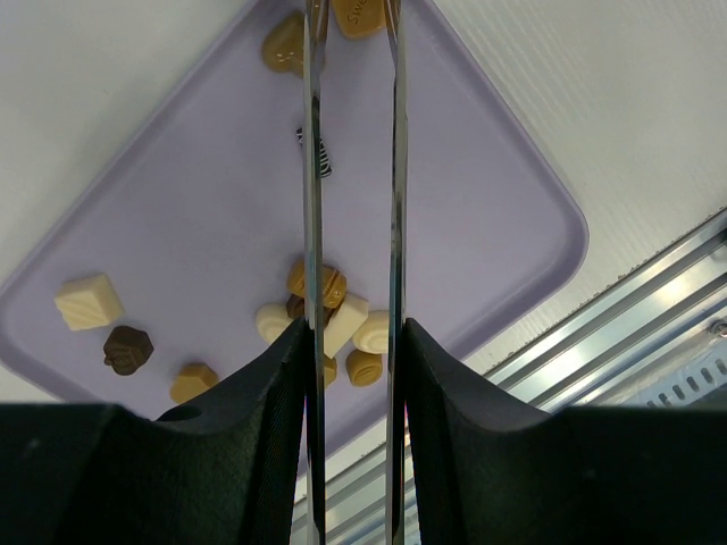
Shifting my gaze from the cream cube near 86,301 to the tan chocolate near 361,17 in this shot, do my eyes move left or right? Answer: right
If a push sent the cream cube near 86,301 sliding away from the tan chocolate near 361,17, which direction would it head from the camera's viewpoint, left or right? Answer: left
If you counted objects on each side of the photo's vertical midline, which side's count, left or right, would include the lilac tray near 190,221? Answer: left
